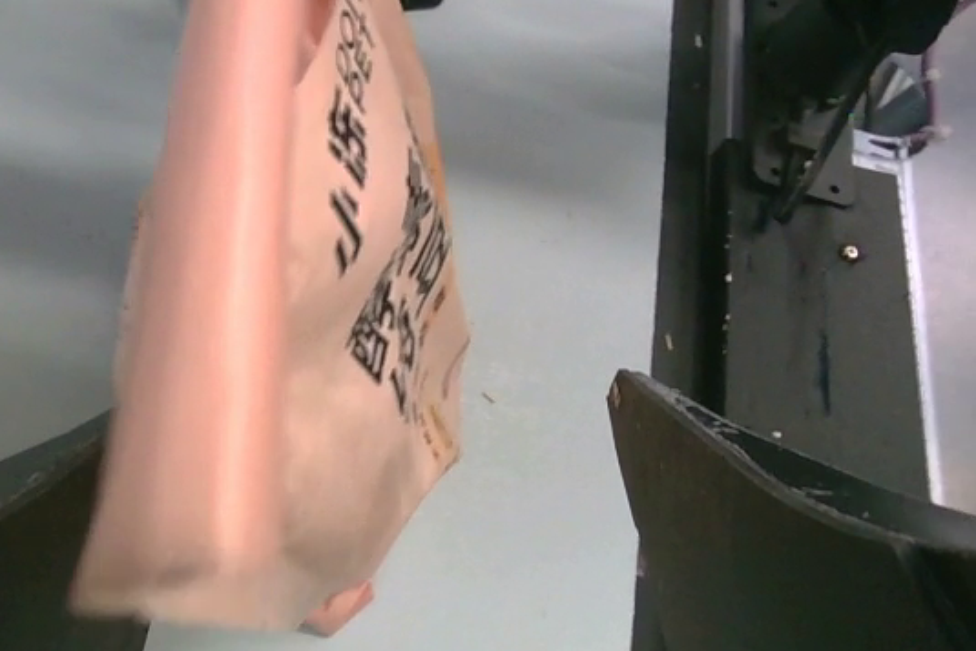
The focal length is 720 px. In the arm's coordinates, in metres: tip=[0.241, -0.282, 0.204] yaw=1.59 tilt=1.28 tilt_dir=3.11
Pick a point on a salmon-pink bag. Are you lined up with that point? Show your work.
Salmon-pink bag: pixel (325, 128)
Where the gripper would land if lowered vertically: (396, 382)
Error right in the picture ≈ -0.020 m
Error up in the picture ≈ 0.025 m
Picture right, in the arm's axes = (cos(yaw), sin(yaw)) = (cos(1.59), sin(1.59)) = (-0.019, 1.000)
Picture up, in the arm's axes = (-sin(yaw), cos(yaw)) = (-1.000, -0.019)
Move = error right * picture right + error up * picture up = -0.020 * (-0.019, 1.000) + 0.025 * (-1.000, -0.019) = (-0.025, -0.020) m
New position = tip + move = (0.241, -0.282) + (-0.025, -0.020) = (0.216, -0.302) m
Length of the move = sqrt((-0.025)^2 + (-0.020)^2) = 0.032 m
Lined up (within 0.02 m)? 0.032 >= 0.02, so no
